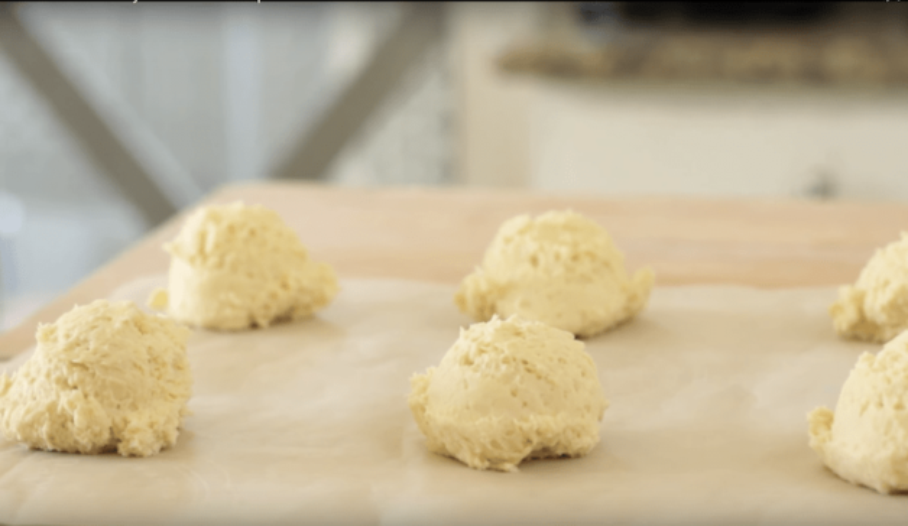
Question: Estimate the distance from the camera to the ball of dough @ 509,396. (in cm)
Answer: ~45.5 cm.

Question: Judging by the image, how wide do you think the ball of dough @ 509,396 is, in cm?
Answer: ~5.3 cm.

